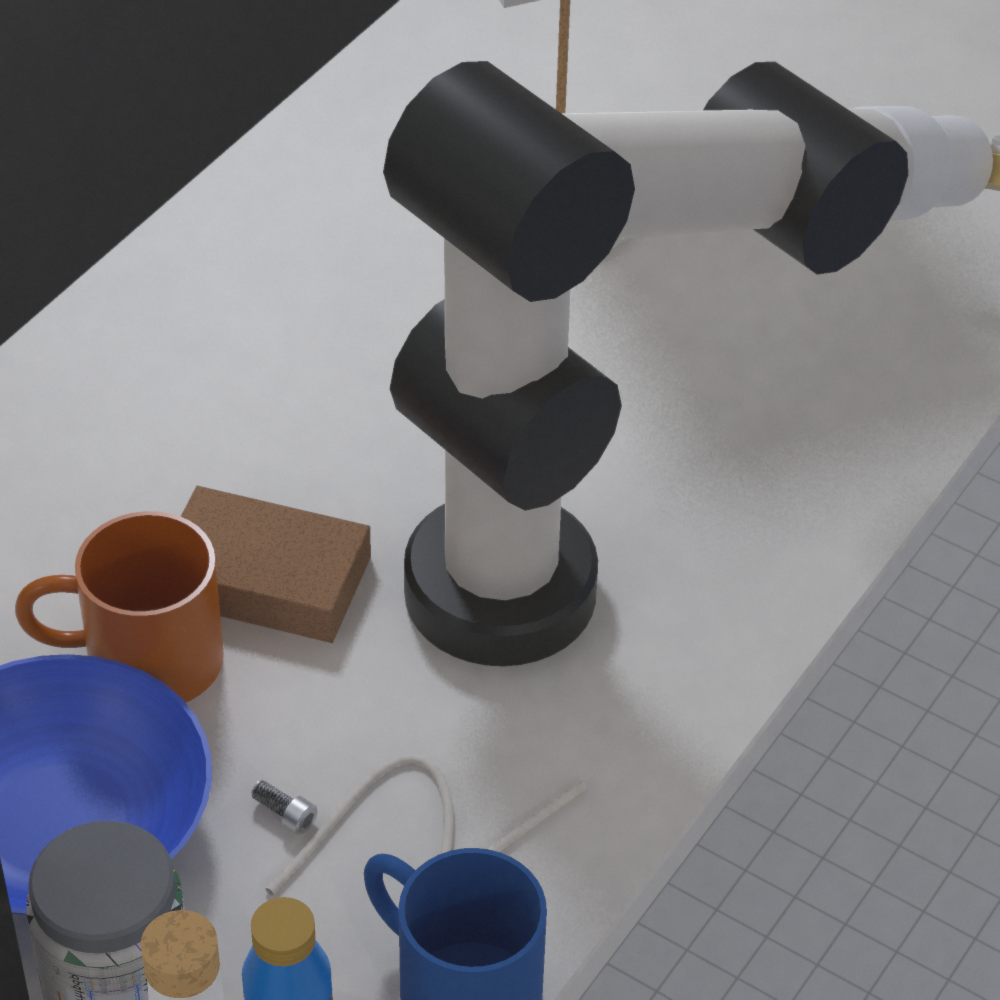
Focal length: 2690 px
| distance camera to the bolt @ column 286, row 807 (metres) | 1.45 |
| the box @ column 281, row 562 camera range (metres) | 1.55 |
| distance from the mug @ column 464, row 925 to the box @ column 281, row 562 (metres) | 0.27 |
| estimated depth of point column 438, row 895 (metres) | 1.37 |
| farther from viewpoint point column 329, row 461 vs the mug @ column 464, row 925 | point column 329, row 461 |
| point column 704, row 110–the bolt @ column 286, row 807 distance (metres) | 0.45 |
| lens-to-point column 482, row 580 distance (metres) | 1.52 |
